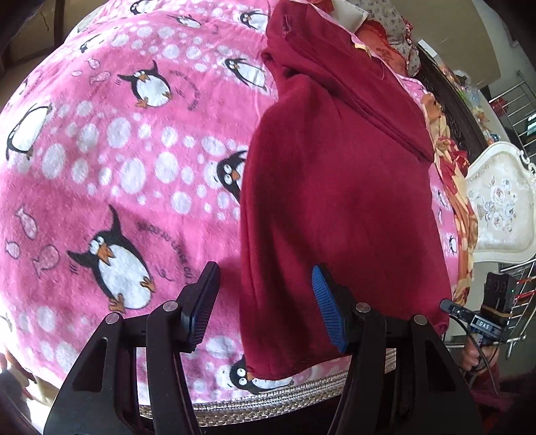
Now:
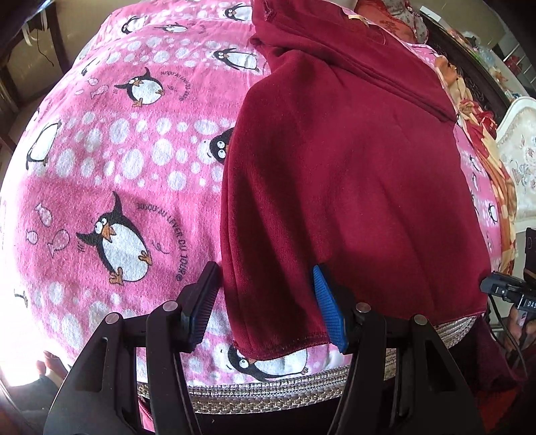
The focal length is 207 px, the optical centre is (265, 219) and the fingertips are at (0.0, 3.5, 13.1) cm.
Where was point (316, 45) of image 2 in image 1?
[324, 73]
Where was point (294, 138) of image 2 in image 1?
[300, 172]
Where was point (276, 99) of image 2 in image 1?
[287, 128]
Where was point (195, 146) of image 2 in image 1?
[202, 166]
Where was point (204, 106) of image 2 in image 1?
[213, 121]
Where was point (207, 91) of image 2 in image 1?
[217, 105]
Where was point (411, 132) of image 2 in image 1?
[394, 170]
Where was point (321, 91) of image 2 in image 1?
[323, 123]
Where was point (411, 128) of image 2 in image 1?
[393, 167]
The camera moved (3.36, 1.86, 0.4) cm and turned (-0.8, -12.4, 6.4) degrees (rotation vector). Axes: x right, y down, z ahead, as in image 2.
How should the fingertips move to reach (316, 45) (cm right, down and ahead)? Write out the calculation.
Match in image 1: (324, 73)
Lens distortion: too large to triangulate
Depth by eye ≈ 18.0 cm
Right of the camera ≈ 6.3 cm
Down from the camera ≈ -21.2 cm
Offset = (right, down, depth) − fingertips = (6.3, -21.2, 18.0) − (0.0, 3.5, 13.1) = (6.3, -24.7, 4.9) cm
Between the fingers? no
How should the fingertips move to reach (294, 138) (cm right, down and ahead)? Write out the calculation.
Match in image 1: (300, 172)
Lens distortion: small
Corrected for the turn = (300, 172) rotated by (0.8, 12.4, -6.4) degrees = (343, 160)
Parallax in x = 343 − 294 = 49 px
Pixels from centre = 343 − 265 = 78 px
Depth = (focal length × move right − pixels from centre × move ahead) / parallax = (207 × 3.36 − 78 × 0.4) / 49 = (695.52 − 31.2) / 49 = 664.32 / 49 = 13.6 cm
Right of the camera ≈ 2.1 cm
Down from the camera ≈ -5.7 cm
Offset = (right, down, depth) − fingertips = (2.1, -5.7, 13.6) − (0.0, 3.5, 13.1) = (2.1, -9.2, 0.5) cm
Between the fingers? no
